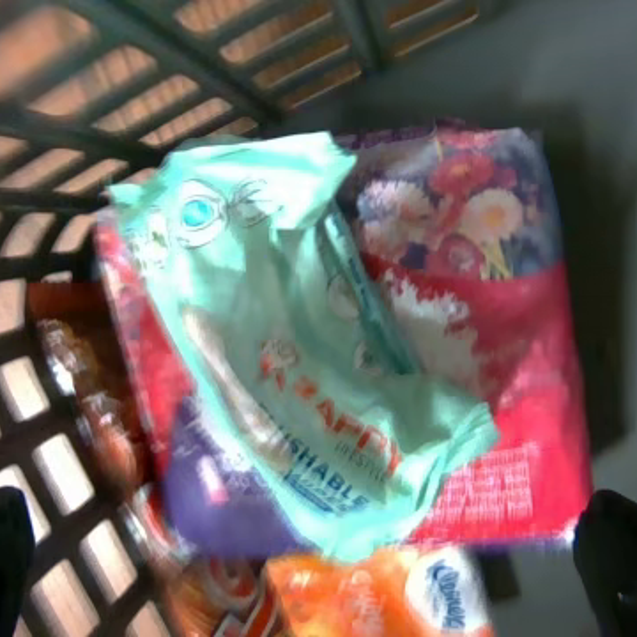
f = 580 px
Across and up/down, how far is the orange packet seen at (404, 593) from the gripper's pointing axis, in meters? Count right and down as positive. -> (0.038, 0.105)
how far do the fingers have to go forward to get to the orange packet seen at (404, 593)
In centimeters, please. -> 7.0
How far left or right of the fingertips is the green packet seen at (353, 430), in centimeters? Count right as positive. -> 1.3
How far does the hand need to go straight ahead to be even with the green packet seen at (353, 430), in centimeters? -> 3.5
